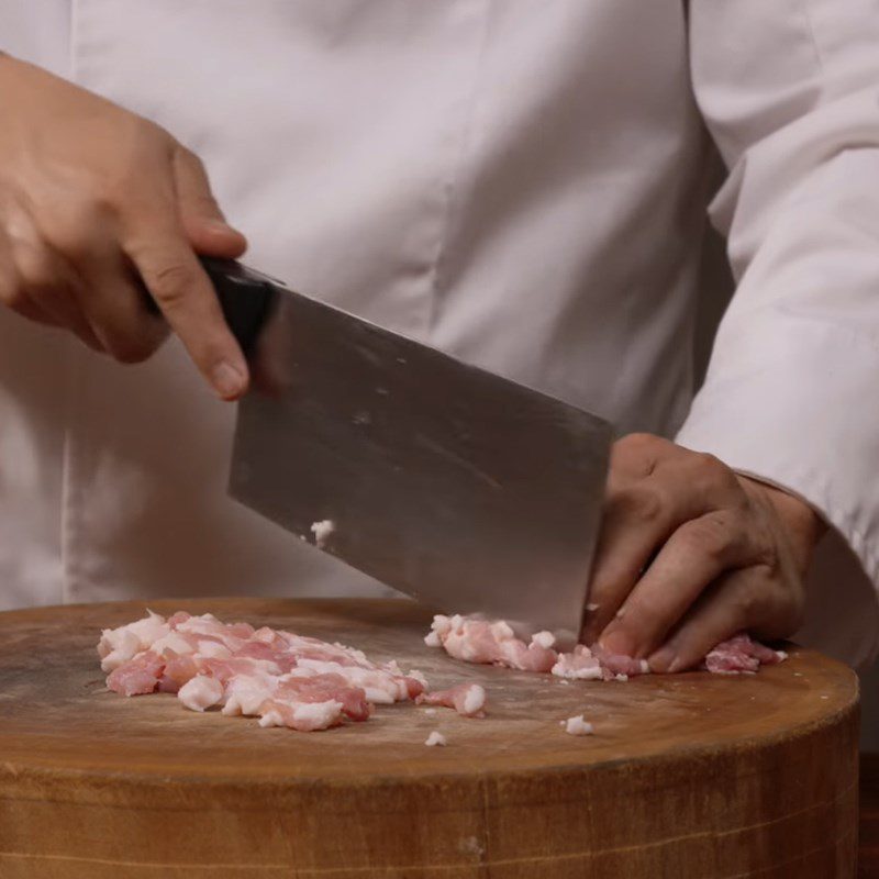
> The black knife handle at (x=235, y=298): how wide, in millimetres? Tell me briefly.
The black knife handle at (x=235, y=298): about 30 mm.
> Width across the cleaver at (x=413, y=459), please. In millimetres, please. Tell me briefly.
109 mm
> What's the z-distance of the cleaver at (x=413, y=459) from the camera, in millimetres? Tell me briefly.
I'd estimate 1166 mm.
